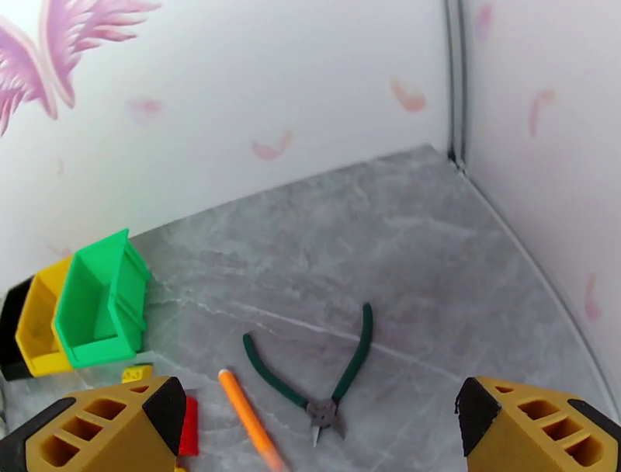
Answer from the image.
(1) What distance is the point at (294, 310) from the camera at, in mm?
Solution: 358 mm
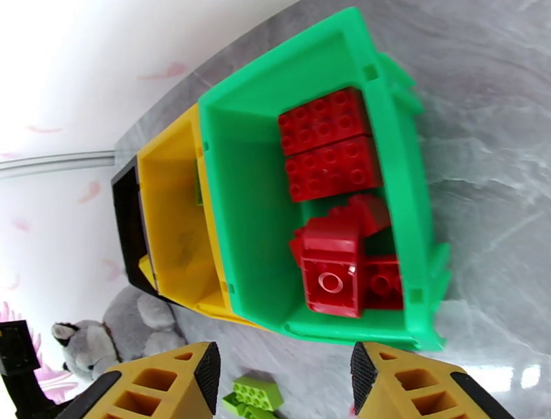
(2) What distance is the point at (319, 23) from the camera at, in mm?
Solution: 112 mm
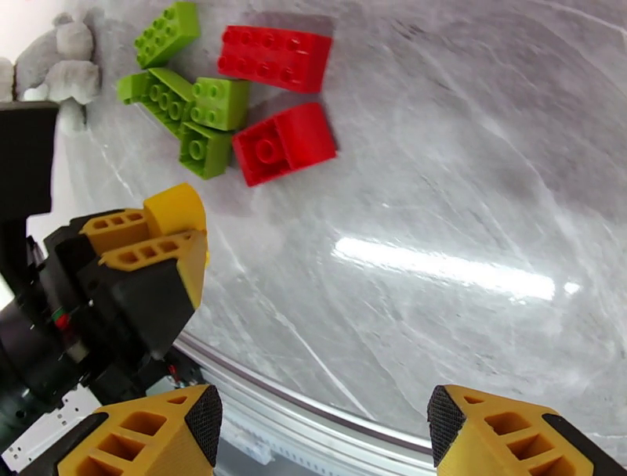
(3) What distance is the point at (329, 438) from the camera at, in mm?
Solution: 295 mm
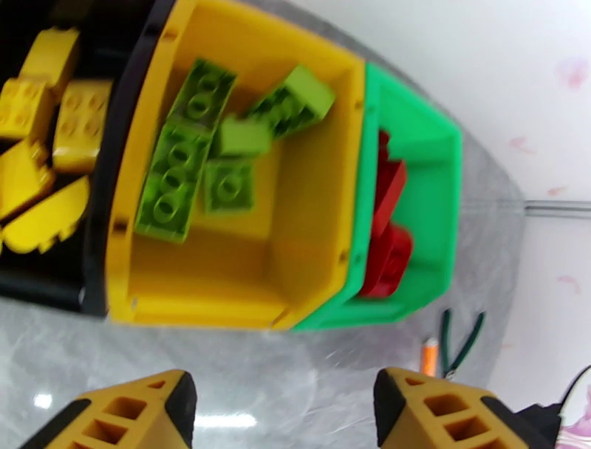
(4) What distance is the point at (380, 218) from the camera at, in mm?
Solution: 196 mm
